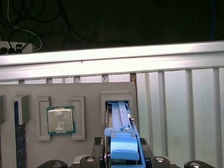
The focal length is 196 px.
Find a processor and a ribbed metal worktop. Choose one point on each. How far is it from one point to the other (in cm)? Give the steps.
Processor: pixel (60, 120), depth ≈ 26.0 cm
Ribbed metal worktop: pixel (197, 113), depth ≈ 28.1 cm
Offset in the image plane ≈ 19.2 cm
Depth offset = 28.1 - 26.0 = 2.1 cm
Straight-line distance = sqrt(offset in the image plane^2 + depth offset^2) = sqrt(19.2^2 + 2.1^2) = 19.3 cm
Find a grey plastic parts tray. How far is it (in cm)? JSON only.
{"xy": [91, 102], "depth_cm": 26.8}
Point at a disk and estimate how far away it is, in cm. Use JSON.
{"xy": [121, 122], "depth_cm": 16.8}
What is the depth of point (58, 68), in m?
0.276
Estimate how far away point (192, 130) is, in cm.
28.1
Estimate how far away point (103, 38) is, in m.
1.105
